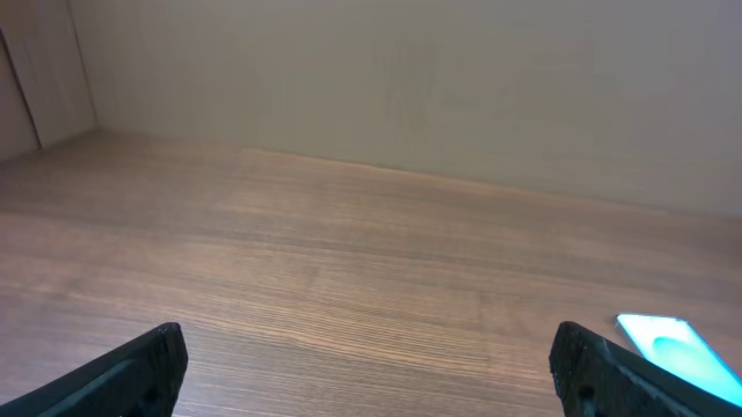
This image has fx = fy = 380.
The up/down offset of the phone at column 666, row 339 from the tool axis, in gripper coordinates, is 7.3 inches down.
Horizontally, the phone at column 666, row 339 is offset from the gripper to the right.
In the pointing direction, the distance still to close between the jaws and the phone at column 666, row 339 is 7.2 inches.
